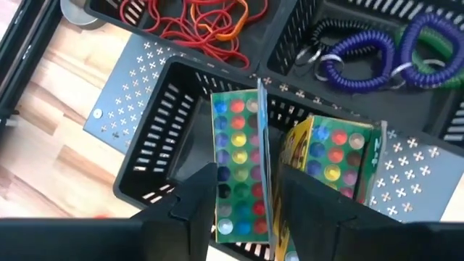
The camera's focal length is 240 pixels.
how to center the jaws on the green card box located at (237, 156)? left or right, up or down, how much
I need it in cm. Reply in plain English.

You'd go 0.7 cm to the left and 0.7 cm up.

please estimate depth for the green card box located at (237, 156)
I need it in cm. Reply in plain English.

Roughly 10.8 cm.

